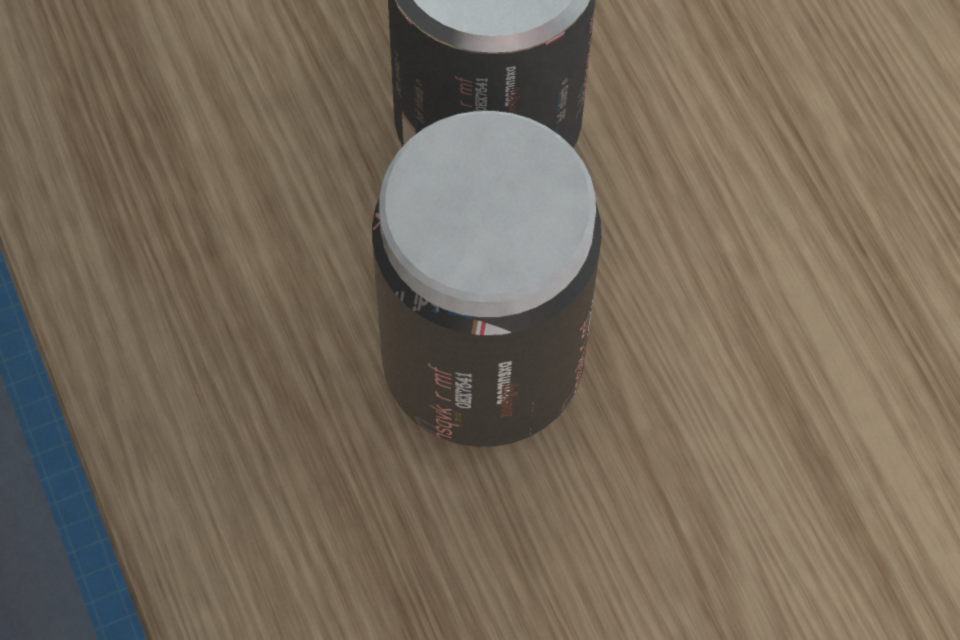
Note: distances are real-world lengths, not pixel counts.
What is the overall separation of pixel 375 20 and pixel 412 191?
0.192m

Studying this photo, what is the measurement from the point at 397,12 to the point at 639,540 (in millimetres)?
206

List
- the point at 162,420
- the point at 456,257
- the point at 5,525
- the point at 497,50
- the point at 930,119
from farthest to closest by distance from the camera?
the point at 5,525, the point at 930,119, the point at 162,420, the point at 497,50, the point at 456,257

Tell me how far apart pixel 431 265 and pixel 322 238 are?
15.0cm

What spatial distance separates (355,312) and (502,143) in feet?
0.440

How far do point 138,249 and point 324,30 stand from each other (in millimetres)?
120

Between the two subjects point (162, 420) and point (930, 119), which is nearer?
point (162, 420)

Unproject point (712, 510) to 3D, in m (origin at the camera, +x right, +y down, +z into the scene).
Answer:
(0.084, 0.069, 0.735)

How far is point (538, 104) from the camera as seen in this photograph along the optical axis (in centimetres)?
73.0

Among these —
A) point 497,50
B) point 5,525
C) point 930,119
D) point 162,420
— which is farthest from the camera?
point 5,525

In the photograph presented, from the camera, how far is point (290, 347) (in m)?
0.761

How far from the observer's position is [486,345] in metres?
0.657

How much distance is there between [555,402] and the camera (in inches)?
28.61

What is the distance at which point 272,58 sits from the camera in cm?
81.4

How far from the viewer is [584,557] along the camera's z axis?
0.727m

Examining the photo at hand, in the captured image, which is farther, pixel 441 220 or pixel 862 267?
pixel 862 267

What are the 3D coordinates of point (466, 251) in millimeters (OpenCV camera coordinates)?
(-4, -22, 640)

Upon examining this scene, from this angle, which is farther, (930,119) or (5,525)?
(5,525)

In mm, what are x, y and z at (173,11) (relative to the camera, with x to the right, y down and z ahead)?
(-124, -125, 823)

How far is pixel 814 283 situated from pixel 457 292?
19.4 cm

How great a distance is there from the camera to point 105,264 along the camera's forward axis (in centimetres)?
77.4

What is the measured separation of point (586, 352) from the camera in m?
0.761

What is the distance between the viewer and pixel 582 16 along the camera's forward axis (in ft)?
2.303
